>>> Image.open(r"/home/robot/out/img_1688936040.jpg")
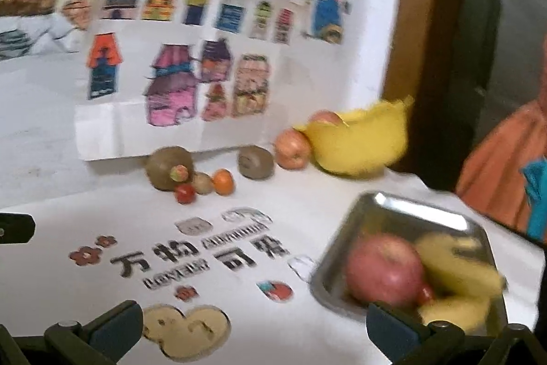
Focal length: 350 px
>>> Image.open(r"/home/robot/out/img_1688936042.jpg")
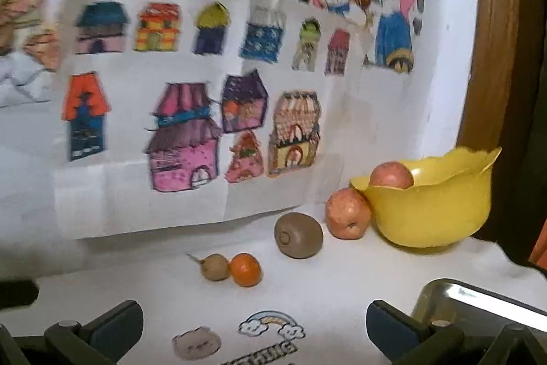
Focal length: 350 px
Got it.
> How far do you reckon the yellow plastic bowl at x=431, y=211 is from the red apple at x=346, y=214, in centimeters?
11.0
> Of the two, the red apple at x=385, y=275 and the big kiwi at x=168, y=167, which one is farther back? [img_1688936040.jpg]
big kiwi
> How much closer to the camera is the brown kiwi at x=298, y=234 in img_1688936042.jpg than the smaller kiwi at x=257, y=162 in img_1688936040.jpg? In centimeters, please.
11.8
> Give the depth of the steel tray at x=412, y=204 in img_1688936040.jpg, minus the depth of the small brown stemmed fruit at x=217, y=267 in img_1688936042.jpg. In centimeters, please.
15.4
